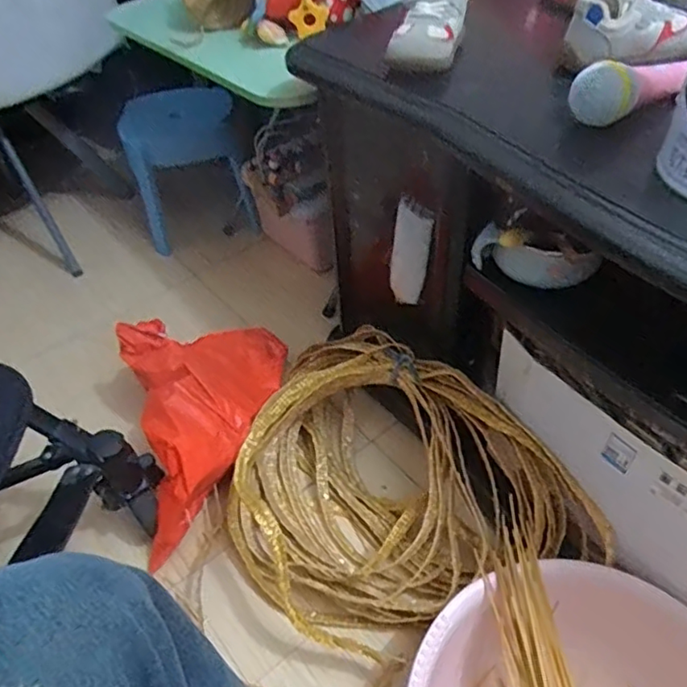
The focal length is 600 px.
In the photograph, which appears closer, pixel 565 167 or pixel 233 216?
pixel 565 167

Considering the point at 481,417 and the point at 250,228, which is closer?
the point at 481,417

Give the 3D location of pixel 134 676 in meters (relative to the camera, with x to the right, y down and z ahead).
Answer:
(-0.123, 0.197, 0.349)

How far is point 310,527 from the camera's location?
868mm

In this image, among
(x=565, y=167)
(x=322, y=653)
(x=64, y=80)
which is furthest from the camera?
(x=64, y=80)

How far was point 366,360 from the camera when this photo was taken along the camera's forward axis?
82.0 cm

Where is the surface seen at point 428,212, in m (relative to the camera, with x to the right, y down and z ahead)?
(0.103, -0.159, 0.723)

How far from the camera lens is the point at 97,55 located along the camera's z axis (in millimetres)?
1108

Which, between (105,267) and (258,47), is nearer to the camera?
(258,47)

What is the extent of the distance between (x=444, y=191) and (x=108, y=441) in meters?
0.513

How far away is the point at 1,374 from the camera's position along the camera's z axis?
1.969 feet

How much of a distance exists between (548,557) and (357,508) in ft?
0.867

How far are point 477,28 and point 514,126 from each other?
174 millimetres

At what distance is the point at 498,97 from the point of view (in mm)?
998

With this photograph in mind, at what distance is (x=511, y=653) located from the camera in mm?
616

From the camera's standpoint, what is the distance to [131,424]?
1.005 m

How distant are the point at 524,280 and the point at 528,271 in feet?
0.056

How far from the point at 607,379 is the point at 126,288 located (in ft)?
3.126

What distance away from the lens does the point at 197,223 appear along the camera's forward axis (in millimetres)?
1313

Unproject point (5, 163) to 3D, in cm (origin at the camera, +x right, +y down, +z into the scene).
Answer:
(-74.3, -39.6, 130.8)

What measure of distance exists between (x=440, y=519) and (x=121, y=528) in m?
0.500

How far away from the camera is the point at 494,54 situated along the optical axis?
95.9 centimetres

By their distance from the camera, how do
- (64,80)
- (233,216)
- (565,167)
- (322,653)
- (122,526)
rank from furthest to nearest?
(233,216) → (64,80) → (122,526) → (322,653) → (565,167)
